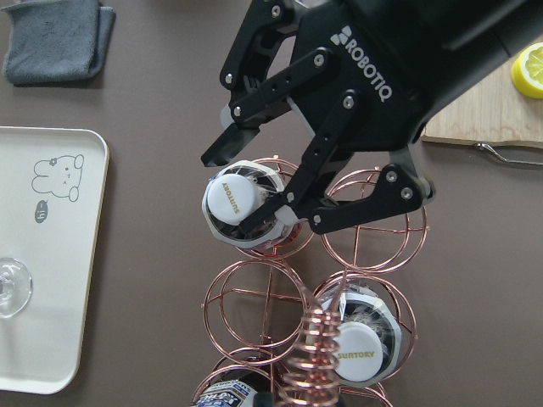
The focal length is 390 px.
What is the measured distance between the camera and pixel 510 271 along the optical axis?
1.414ft

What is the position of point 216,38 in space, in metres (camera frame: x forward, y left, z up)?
(0.508, 0.071, 0.216)

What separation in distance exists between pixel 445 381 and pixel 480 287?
108 mm

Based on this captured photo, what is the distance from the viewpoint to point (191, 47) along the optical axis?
20.02 inches

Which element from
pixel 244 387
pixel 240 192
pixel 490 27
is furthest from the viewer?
pixel 244 387

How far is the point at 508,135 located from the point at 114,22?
51.0 cm

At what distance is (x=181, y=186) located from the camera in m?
0.475

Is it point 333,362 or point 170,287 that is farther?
point 170,287

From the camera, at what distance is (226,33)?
20.04 inches

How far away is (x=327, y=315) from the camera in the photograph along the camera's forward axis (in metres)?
0.264

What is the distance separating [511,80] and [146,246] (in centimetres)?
47.0

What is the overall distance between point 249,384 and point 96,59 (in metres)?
0.432

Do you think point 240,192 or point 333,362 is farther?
point 333,362

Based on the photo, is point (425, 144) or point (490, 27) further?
point (425, 144)

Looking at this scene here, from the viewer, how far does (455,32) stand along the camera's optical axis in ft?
0.482

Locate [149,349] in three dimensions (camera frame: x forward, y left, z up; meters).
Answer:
(0.442, 0.137, -0.161)

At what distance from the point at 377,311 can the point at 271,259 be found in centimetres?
17.2

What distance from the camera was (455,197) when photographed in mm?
450

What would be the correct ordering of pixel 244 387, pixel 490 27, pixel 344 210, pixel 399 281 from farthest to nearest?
pixel 399 281 > pixel 244 387 > pixel 344 210 > pixel 490 27

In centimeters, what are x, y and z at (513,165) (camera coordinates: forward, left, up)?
(45.2, -27.7, 4.6)

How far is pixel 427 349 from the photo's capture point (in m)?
0.422

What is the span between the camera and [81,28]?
51.4 cm

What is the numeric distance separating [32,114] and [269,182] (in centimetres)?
40.9
